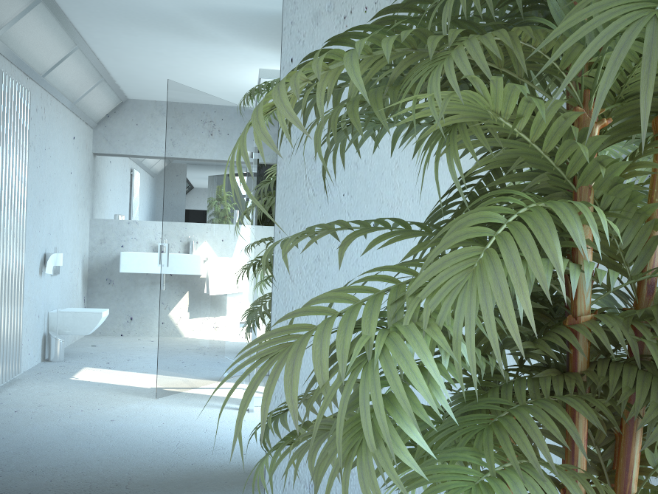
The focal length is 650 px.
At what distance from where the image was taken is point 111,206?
182 cm

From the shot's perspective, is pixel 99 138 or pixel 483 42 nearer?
pixel 483 42

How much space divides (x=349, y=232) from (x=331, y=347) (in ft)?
4.14

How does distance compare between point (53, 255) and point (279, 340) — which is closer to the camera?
point (279, 340)

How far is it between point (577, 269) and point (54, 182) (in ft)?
4.87

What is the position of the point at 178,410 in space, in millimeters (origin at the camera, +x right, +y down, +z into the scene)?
(-426, 461, 1850)

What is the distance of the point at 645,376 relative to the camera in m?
0.74

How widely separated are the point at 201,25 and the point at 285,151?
0.42 metres

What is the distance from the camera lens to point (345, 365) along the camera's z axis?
24.7 inches

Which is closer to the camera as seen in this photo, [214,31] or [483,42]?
[483,42]

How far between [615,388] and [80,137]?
154 centimetres

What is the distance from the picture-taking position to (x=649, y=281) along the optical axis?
0.82 metres

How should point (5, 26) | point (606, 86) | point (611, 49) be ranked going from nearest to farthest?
point (606, 86) < point (611, 49) < point (5, 26)

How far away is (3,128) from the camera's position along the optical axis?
5.86ft

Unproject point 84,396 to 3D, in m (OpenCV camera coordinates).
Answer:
(-0.68, 0.41, 1.81)

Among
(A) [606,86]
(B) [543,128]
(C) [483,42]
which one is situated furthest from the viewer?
(B) [543,128]

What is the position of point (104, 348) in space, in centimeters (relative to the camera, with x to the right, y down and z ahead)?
(-62, 28, 182)

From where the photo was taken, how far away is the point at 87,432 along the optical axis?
1.82m

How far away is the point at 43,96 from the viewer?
5.90 feet

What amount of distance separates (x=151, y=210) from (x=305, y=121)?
0.95 metres

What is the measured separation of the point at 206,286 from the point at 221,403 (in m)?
0.34

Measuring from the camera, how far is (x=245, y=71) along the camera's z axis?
1873 millimetres

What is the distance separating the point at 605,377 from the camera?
2.56ft
